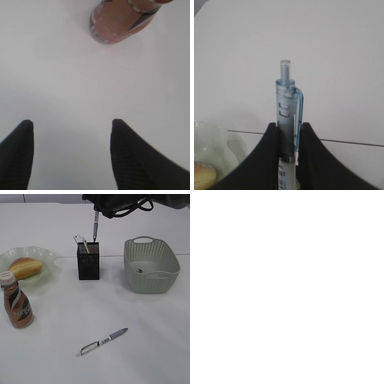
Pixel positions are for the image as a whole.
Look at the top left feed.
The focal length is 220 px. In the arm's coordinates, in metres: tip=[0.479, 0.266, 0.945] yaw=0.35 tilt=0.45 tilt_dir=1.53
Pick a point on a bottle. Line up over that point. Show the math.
Bottle: pixel (131, 9)
Going straight down, the gripper lands at: (47, 107)
Gap right in the picture ≈ 0.070 m
Gap up in the picture ≈ 0.100 m
Picture right, in the arm's axes = (cos(yaw), sin(yaw)) = (cos(0.35), sin(0.35)) = (0.939, 0.343)
Picture up, in the arm's axes = (-sin(yaw), cos(yaw)) = (-0.343, 0.939)
Move = gap right × picture right + gap up × picture up = 0.070 × (0.939, 0.343) + 0.100 × (-0.343, 0.939) = (0.031, 0.118) m
Goal = tip + move = (0.479, 0.266) + (0.031, 0.118) = (0.510, 0.384) m
Distance to move = √(0.031² + 0.118²) = 0.122 m
Lined up before the move (within 0.02 m)? 0.122 ≥ 0.02, so no
